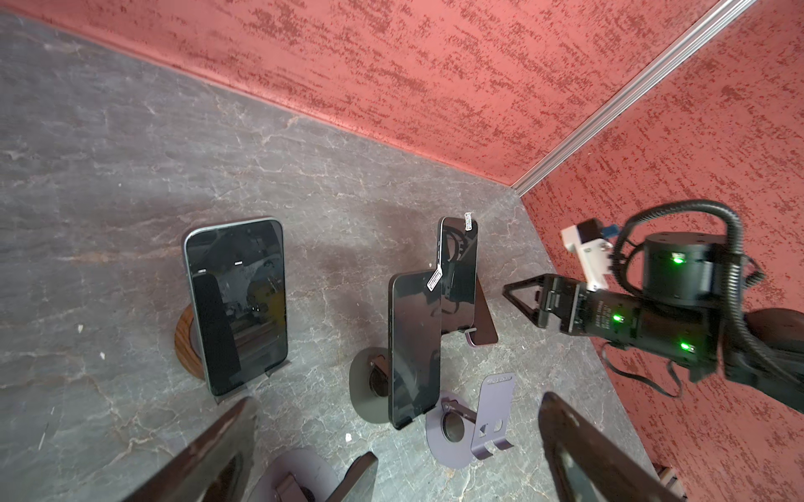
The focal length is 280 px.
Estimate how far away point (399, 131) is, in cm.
64.8
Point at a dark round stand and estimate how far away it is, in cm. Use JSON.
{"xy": [363, 391], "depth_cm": 34.1}
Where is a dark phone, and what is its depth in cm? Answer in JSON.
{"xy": [237, 304], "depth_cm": 23.1}
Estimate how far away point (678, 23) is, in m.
0.574
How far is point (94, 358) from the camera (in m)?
0.236
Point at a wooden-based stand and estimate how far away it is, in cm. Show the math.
Position in the image: (185, 343)
Edges: (181, 314), (192, 374)
Span in the image = sqrt((192 - 181)^2 + (374 - 314)^2) = 61 px
Actual span ≈ 5.5 cm
Depth = focal length * actual span / span in the image = 280 * 5.5 / 61 = 25.2 cm
